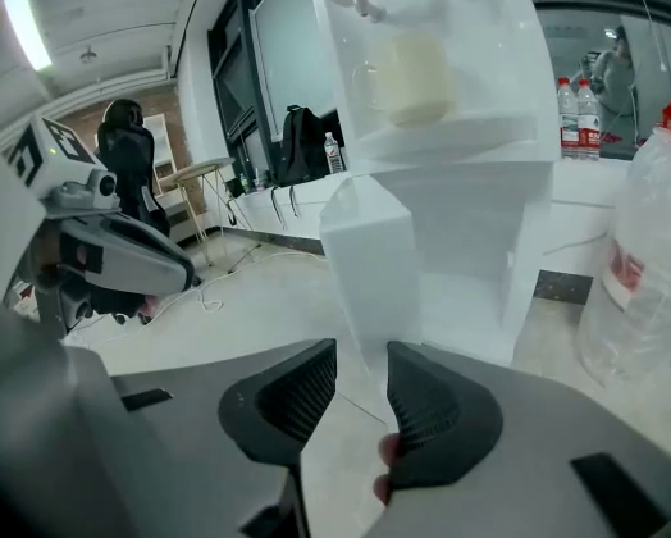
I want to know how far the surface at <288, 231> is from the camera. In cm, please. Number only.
114.9

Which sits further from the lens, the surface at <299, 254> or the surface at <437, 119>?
surface at <299, 254>

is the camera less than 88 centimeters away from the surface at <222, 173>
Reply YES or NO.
NO

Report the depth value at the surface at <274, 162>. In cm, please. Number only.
138.0

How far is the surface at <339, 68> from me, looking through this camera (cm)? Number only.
20.7

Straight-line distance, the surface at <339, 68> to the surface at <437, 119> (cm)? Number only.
19.1

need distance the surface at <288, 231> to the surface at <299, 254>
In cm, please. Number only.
15.9

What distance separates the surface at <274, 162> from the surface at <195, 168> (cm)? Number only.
66.1

